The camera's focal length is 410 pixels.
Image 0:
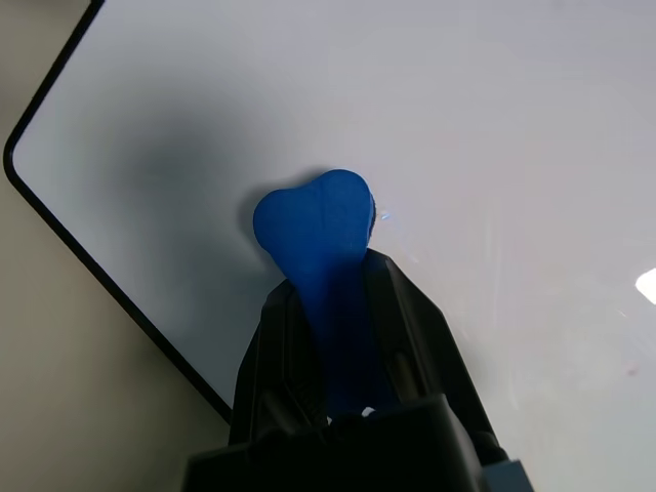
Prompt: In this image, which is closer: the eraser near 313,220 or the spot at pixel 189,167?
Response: The eraser near 313,220

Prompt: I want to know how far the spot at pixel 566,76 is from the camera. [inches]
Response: 4.9 in

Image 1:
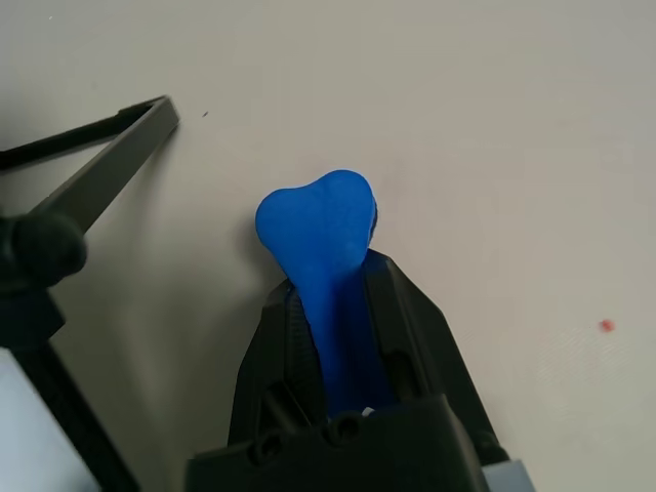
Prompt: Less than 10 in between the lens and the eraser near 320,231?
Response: Yes

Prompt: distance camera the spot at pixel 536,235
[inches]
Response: 6.3 in

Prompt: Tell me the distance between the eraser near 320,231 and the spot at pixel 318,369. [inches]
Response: 1.6 in

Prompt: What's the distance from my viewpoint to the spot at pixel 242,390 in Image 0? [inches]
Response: 3.6 in

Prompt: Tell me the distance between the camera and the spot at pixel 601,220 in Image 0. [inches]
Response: 5.1 in

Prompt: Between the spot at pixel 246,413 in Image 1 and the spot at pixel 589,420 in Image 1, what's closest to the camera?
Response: The spot at pixel 246,413 in Image 1

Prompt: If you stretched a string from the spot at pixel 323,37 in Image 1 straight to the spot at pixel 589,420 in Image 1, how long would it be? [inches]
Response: 7.3 in

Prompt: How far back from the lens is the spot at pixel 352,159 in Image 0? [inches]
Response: 5.5 in

